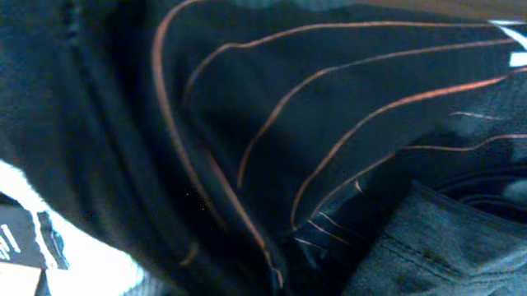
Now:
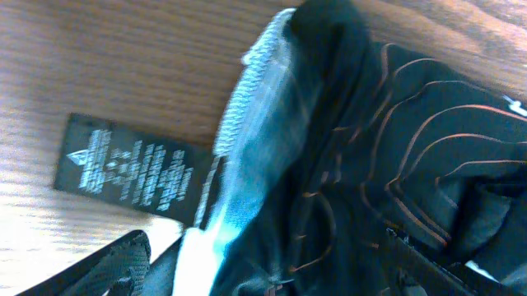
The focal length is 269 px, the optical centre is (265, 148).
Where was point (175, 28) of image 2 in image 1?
out of view
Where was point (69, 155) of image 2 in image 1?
out of view
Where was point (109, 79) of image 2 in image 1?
out of view
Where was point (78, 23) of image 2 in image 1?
out of view
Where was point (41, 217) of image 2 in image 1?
out of view
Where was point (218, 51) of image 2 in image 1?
out of view
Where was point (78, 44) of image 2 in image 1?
out of view
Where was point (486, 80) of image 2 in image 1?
out of view
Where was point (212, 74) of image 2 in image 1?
out of view
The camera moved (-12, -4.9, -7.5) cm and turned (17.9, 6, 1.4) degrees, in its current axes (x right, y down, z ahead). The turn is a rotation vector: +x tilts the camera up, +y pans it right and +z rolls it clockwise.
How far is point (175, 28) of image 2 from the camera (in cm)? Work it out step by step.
Match in image 1: out of view, so can't triangulate
Depth by eye: about 9.9 cm
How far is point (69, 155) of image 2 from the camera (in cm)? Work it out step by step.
Match in image 1: out of view, so can't triangulate
Depth by eye: about 10.0 cm
